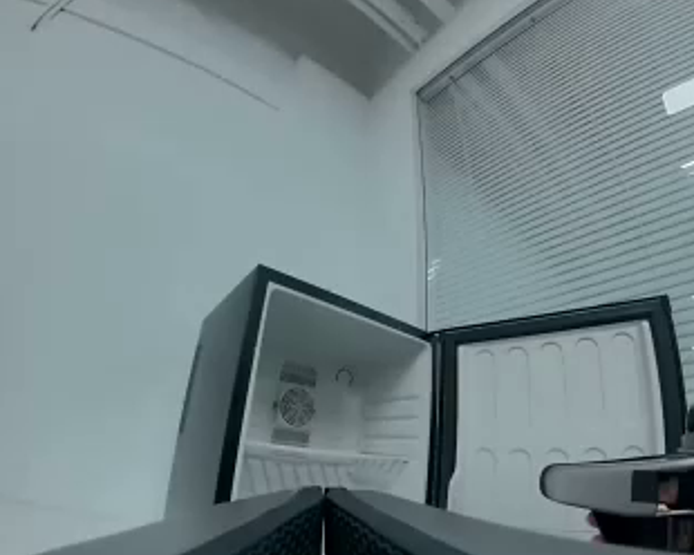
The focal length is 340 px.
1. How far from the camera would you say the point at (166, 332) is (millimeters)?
735 mm from the camera.
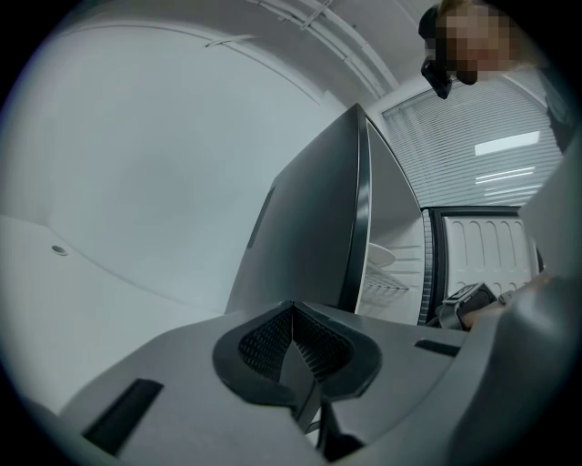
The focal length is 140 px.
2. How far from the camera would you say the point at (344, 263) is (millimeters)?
99 mm from the camera.
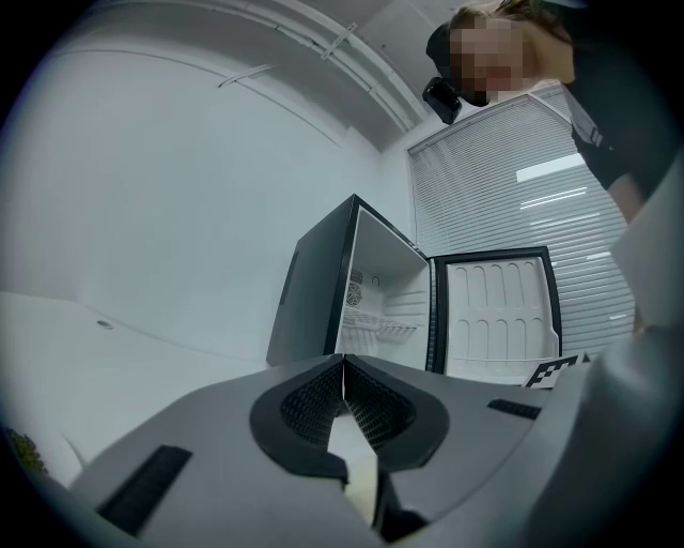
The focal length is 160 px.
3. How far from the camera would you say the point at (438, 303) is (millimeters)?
497 mm from the camera.
